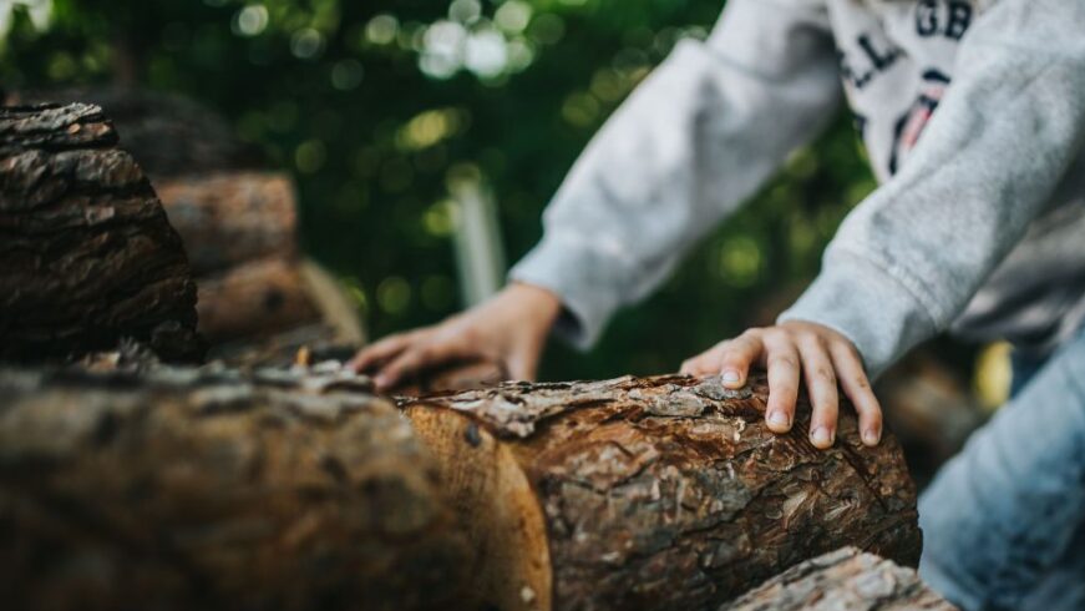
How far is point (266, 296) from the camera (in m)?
0.978
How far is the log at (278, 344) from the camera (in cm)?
88.2
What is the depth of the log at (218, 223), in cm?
103.5
